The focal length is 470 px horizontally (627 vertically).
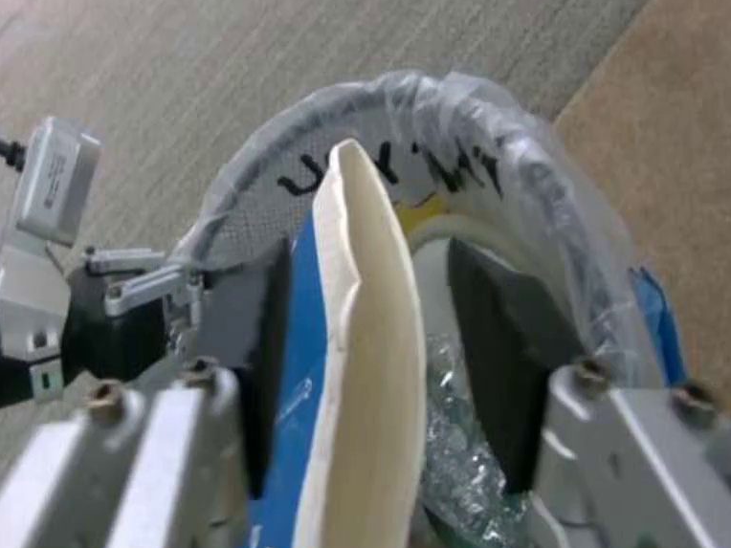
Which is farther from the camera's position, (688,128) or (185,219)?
(185,219)

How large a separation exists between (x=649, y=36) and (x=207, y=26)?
0.94 m

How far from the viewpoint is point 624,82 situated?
571 millimetres

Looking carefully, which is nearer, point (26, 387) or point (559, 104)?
point (26, 387)

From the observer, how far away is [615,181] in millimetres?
525

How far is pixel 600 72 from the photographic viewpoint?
59.2 centimetres

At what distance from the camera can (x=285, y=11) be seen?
0.98 m

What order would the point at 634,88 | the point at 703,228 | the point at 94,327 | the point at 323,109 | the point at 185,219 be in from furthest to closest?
the point at 185,219 > the point at 634,88 > the point at 703,228 > the point at 323,109 > the point at 94,327

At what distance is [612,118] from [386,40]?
0.39m

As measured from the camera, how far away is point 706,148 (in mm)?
499

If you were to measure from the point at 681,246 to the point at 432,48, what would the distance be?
0.42 m

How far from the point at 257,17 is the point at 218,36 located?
11.5 cm

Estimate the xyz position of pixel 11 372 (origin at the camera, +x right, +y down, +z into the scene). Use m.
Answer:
(-0.153, 0.032, 0.190)

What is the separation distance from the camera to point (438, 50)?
735 millimetres

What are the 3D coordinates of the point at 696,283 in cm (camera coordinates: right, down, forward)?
(30.9, 0.7, 45.2)

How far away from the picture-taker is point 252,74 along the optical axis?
0.94 meters

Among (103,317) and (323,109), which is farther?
(323,109)

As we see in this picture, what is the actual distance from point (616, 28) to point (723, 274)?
11.41 inches

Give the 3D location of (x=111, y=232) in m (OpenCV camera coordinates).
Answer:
(-0.514, -0.063, 0.907)

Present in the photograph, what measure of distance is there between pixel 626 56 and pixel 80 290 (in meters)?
0.62

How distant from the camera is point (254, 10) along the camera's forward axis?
1043 millimetres

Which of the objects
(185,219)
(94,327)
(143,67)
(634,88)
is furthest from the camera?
(143,67)

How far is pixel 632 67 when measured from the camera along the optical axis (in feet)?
1.89
